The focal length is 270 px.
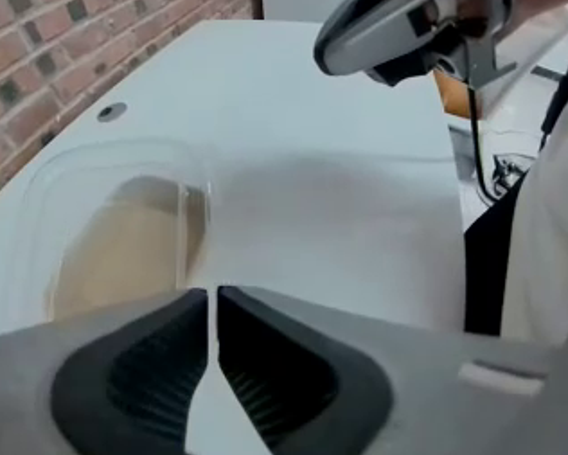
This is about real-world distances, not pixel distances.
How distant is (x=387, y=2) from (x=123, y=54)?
0.546m

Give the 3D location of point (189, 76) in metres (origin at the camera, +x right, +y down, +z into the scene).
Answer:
(-0.171, -0.284, 0.436)

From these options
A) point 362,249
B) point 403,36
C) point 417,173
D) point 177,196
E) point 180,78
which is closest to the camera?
point 403,36

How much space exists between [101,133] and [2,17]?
0.247 meters

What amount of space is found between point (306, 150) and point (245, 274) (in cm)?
17.6

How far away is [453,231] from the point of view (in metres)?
0.288

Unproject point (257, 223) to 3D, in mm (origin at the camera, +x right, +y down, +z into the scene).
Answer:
(-27, -3, 286)

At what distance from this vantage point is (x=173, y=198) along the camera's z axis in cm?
24.3

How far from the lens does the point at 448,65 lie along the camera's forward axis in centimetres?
19.9

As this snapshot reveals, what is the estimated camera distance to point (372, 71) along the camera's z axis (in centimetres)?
20.8

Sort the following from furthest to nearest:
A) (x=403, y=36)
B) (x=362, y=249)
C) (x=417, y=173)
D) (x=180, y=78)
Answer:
(x=180, y=78)
(x=417, y=173)
(x=362, y=249)
(x=403, y=36)

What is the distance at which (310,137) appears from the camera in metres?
0.353

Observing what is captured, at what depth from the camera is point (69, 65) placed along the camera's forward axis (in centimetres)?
32.2

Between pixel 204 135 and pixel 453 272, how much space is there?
33.9 centimetres

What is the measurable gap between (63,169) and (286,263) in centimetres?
34.2

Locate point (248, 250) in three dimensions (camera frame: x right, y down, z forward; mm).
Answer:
(-34, 23, 271)

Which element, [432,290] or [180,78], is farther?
[180,78]

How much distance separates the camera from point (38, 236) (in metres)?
0.253

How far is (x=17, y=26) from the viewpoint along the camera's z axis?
7.87 inches

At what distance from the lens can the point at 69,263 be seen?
0.204 m

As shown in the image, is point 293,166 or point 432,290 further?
point 293,166

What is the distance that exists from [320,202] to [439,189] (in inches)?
5.72
